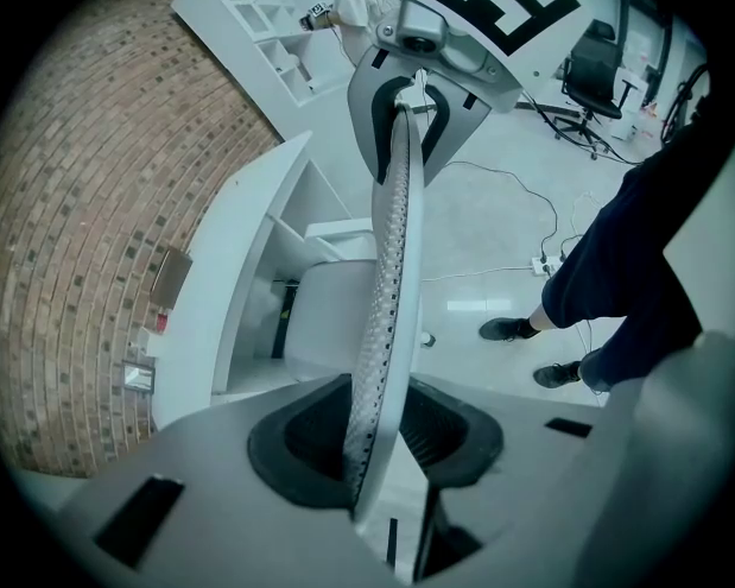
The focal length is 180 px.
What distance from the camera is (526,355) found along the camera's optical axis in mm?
629

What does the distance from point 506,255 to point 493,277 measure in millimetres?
149

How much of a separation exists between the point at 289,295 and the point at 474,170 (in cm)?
156.7

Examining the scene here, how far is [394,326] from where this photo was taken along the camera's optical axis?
0.076 metres

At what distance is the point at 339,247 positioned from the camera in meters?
1.072

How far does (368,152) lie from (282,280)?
1056 mm

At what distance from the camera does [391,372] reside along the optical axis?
0.070 m

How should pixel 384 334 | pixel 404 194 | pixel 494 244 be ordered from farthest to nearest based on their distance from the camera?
pixel 494 244 → pixel 404 194 → pixel 384 334

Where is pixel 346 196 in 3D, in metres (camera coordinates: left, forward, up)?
(0.176, 1.344, 0.795)

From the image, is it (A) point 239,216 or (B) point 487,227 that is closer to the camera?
(A) point 239,216

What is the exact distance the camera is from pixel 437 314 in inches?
33.35

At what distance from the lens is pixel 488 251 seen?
831 millimetres

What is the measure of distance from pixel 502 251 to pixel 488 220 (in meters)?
0.215

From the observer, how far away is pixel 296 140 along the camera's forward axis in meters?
0.495

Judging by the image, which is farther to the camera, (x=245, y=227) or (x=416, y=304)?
(x=245, y=227)

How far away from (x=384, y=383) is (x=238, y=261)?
0.444 metres

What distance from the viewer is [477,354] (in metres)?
0.721

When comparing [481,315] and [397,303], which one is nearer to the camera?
[397,303]

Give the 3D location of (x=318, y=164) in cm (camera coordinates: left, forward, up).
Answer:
(37.6, 116.5, 99.1)

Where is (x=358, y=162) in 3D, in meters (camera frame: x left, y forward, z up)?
(0.071, 1.125, 0.962)

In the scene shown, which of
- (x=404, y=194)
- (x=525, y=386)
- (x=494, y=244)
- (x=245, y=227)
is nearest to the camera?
(x=404, y=194)

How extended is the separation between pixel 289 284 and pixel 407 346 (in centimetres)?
109.1

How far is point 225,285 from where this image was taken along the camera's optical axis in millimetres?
357
